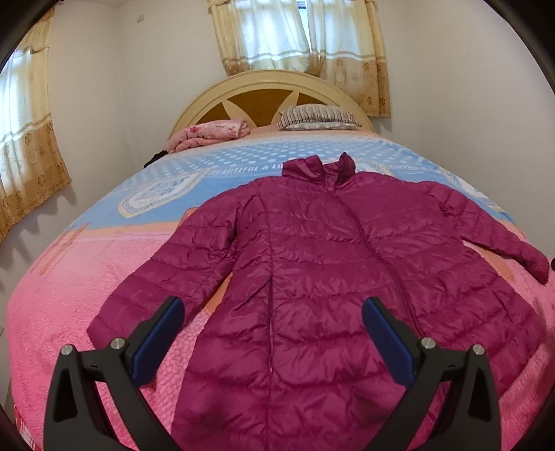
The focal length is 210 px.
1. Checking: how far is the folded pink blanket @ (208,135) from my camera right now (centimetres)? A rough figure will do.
126 centimetres.
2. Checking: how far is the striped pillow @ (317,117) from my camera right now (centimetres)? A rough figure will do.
137 centimetres.
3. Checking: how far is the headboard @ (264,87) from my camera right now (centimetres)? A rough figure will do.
148 centimetres.
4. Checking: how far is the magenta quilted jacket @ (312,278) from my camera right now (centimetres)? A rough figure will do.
23 centimetres.
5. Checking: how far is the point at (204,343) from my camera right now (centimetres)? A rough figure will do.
18 centimetres.
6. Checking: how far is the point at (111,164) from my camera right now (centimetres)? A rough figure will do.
159 centimetres.
